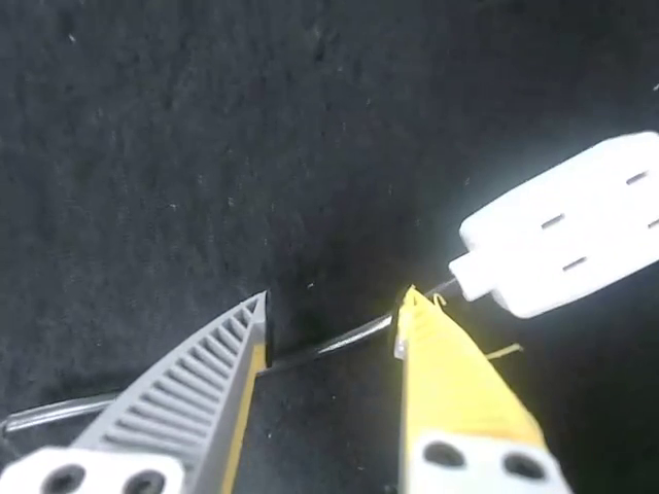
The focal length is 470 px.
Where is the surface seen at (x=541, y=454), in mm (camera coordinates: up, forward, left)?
(-34, 74, -35)

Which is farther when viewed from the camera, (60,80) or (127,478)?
(60,80)

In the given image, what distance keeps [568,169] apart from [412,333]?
0.185ft

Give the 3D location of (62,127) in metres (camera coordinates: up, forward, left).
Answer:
(0.031, 0.130, 0.071)

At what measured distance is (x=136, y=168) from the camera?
0.131m

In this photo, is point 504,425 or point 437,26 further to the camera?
point 437,26

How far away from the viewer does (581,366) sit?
0.132 metres

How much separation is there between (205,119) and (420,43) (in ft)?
0.205

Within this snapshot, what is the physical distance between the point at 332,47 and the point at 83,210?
8.2cm

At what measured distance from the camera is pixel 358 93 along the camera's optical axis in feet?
0.423

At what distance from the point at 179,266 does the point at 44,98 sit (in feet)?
0.194

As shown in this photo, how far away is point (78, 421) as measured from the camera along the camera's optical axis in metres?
0.135

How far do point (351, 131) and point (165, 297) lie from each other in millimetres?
70

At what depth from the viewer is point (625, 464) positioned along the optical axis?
13.3 cm

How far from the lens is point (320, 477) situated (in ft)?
0.444

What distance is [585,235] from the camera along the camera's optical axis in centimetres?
11.2

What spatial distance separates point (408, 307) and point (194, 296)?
60 mm

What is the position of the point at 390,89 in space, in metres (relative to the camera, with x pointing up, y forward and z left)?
(0.041, 0.129, -0.020)

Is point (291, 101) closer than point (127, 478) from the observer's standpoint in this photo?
No

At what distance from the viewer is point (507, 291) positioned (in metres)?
0.116

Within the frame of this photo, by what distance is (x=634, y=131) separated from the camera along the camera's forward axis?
128 mm
